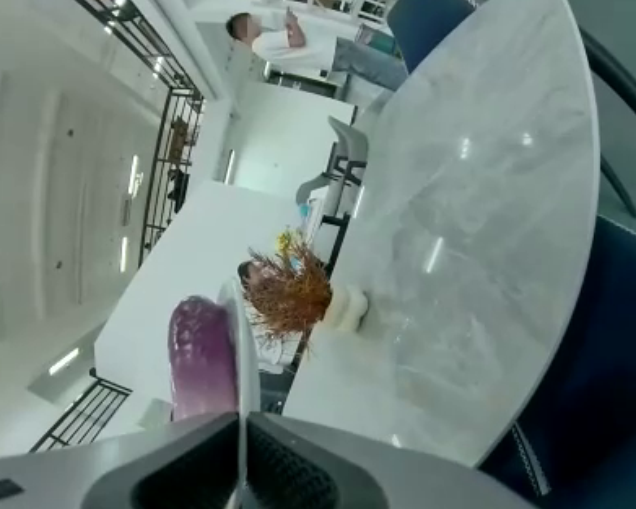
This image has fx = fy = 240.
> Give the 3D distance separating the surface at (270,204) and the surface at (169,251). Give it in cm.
Estimated: 163.6 cm.
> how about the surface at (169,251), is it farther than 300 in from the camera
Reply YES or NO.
NO
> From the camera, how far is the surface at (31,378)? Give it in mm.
It's 2400 mm away.
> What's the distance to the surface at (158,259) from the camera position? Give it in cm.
I'd estimate 318.7 cm.
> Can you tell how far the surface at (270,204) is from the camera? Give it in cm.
326.9 cm or so.
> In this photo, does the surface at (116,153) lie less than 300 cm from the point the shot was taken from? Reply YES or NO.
NO
